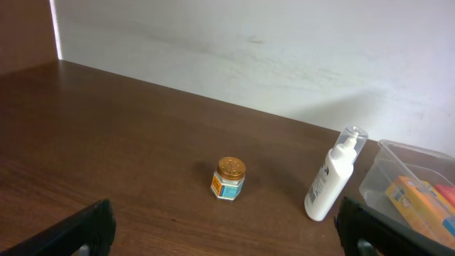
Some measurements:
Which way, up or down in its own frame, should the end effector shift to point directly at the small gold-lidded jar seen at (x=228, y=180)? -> down
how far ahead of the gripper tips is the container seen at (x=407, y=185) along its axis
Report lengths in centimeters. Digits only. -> 17.4
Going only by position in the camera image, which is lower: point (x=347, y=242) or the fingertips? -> point (x=347, y=242)
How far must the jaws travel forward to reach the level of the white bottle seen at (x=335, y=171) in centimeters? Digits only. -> 15.9
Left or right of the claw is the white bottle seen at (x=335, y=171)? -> right
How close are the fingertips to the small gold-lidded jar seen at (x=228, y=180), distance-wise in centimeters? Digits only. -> 21.1
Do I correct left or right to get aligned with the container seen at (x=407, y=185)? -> right
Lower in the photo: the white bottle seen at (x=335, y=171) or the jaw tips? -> the jaw tips
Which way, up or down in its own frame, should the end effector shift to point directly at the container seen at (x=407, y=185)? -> down
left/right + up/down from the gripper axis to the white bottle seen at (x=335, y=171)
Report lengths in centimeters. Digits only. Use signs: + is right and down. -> 13.1, 9.9
